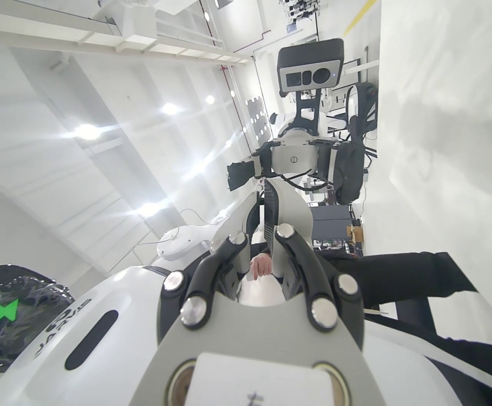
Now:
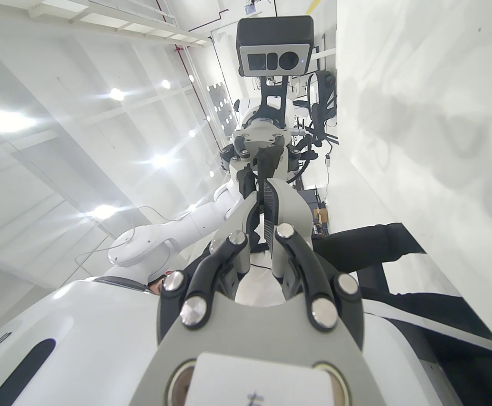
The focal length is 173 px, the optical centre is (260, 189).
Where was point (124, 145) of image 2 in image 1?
[171, 153]
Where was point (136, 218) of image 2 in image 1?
[173, 217]
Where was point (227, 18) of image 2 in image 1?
[269, 38]
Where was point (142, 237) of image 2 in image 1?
[184, 236]
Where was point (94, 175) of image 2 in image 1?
[146, 177]
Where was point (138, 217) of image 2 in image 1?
[175, 217]
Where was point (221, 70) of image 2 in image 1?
[260, 85]
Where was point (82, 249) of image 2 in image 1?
[130, 240]
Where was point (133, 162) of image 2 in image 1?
[177, 167]
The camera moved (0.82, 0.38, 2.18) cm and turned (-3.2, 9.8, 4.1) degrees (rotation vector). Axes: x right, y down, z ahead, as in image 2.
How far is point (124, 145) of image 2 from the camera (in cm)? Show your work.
Match in image 1: (171, 153)
Lens distortion: small
Corrected for the turn = (171, 153) rotated by (3.2, -9.8, -4.1) degrees = (125, 146)
Shift in x = 125 - 124 = 1 px, too small to triangulate
Depth by eye: about 403.9 cm
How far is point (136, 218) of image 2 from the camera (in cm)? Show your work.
Match in image 1: (173, 217)
Lens distortion: small
Corrected for the turn = (173, 217) rotated by (3.2, -9.8, -4.1) degrees = (135, 218)
Shift in x = 135 - 136 = -1 px, too small to triangulate
Depth by eye: about 438.1 cm
